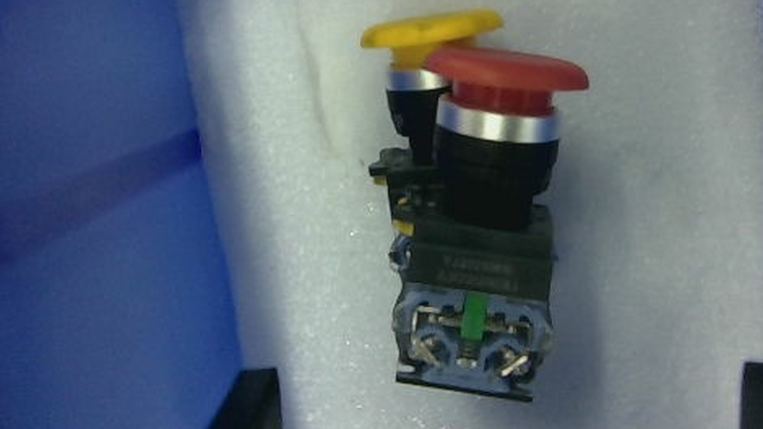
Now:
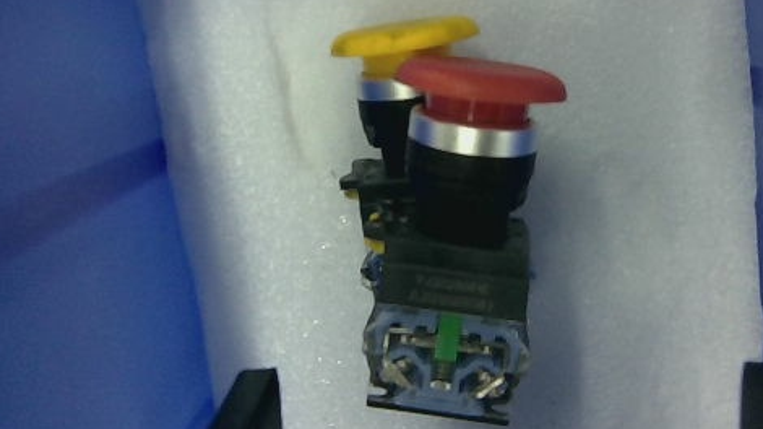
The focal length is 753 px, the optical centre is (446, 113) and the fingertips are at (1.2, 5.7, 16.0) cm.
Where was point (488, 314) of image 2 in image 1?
[513, 294]
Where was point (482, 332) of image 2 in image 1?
[507, 311]
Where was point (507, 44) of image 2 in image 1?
[530, 37]
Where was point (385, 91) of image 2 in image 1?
[413, 81]
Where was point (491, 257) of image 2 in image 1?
[516, 239]
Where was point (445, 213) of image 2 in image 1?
[471, 197]
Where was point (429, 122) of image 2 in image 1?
[456, 109]
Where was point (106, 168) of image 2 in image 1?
[144, 155]
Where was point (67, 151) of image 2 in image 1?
[109, 138]
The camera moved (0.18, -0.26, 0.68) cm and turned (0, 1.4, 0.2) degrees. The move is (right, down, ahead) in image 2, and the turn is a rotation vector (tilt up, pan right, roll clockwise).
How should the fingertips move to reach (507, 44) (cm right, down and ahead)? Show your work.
In image 1: (530, 37)
Lens distortion: small
Corrected for the turn = (530, 37) rotated by (0, -1.4, -0.2) degrees = (511, 37)
Parallax in y = 37 - 44 = -7 px, too small to triangulate
Estimated depth: about 21.5 cm
Right of the camera = (x - centre x) * depth / focal length = (507 - 446) * 21.5 / 753 = 1.7 cm
Down from the camera = (y - centre y) * depth / focal length = (44 - 113) * 21.5 / 753 = -2.0 cm
Offset = (right, down, depth) - fingertips = (1.7, -2.0, 21.5) - (1.2, 5.7, 16.0) = (0.5, -7.7, 5.5) cm
If I closed now, would that point be between the fingertips? no
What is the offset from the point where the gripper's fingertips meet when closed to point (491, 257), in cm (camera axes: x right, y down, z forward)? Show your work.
In image 1: (516, 239)
Lens distortion: small
Corrected for the turn = (516, 239) rotated by (0, -1.4, -0.2) degrees = (498, 239)
Parallax in y = 239 - 257 = -18 px
Pixels from centre = 239 - 113 = 126 px
Depth = (focal length * move down - pixels from centre * move ahead) / parallax = (753 * (-0.26) - 126 * 0.68) / (-18) = (-195.78 - 85.68) / (-18) = -281.46 / (-18) = 15.6 cm
Right of the camera = (x - centre x) * depth / focal length = (491 - 446) * 15.6 / 753 = 0.9 cm
Down from the camera = (y - centre y) * depth / focal length = (257 - 113) * 15.6 / 753 = 3.0 cm
Offset = (right, down, depth) - fingertips = (0.9, 3.0, 15.6) - (1.2, 5.7, 16.0) = (-0.3, -2.7, -0.4) cm
If I closed now, would that point be between the fingertips? no
